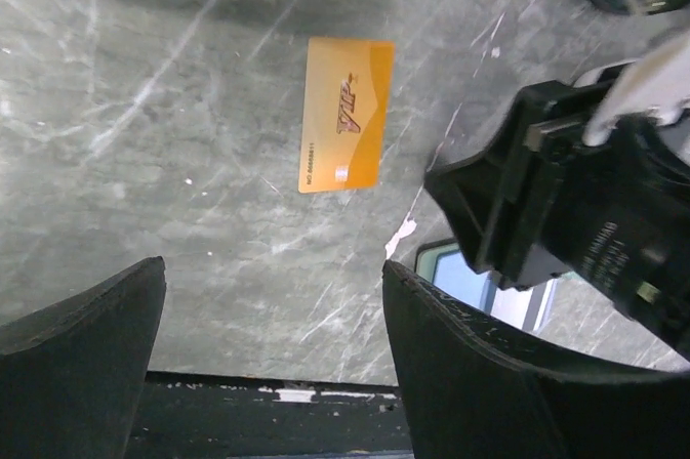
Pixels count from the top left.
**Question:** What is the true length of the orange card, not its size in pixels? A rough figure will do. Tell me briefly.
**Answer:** Approximately 8 centimeters.

